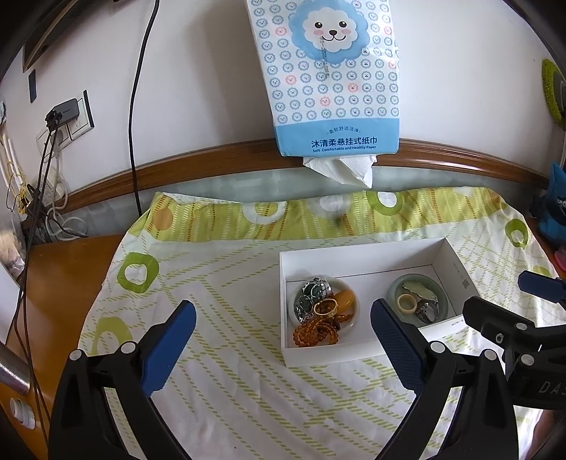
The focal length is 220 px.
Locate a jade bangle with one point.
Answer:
[444,294]

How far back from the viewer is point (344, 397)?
13.3 centimetres

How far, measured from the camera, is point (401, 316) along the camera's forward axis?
0.173 meters

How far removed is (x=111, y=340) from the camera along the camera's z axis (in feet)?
0.513

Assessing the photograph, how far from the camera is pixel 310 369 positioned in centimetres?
15.4

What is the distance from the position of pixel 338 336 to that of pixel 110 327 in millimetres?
233

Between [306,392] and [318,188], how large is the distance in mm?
278

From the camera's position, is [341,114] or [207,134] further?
[207,134]

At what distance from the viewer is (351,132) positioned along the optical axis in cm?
21.2

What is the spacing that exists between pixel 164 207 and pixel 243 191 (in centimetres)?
12.7

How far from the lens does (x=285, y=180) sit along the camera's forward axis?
0.325 meters

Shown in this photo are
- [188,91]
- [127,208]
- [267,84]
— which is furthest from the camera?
[127,208]

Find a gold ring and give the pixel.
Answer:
[325, 307]

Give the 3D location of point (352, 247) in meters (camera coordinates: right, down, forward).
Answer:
(0.064, 0.006, 0.196)

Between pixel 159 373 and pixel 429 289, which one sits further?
pixel 429 289

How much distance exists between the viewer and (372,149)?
0.226 metres

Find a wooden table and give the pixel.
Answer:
[64,269]

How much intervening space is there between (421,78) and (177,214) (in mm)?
437

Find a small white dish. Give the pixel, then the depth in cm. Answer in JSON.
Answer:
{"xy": [356, 308], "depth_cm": 18.6}

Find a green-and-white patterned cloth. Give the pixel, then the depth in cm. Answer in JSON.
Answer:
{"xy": [230, 283], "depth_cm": 22.8}

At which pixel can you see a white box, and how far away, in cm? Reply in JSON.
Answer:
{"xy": [354, 253], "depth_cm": 20.2}

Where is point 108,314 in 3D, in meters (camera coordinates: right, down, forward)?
(-0.197, 0.083, 0.174)

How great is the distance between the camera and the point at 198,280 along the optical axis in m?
0.234
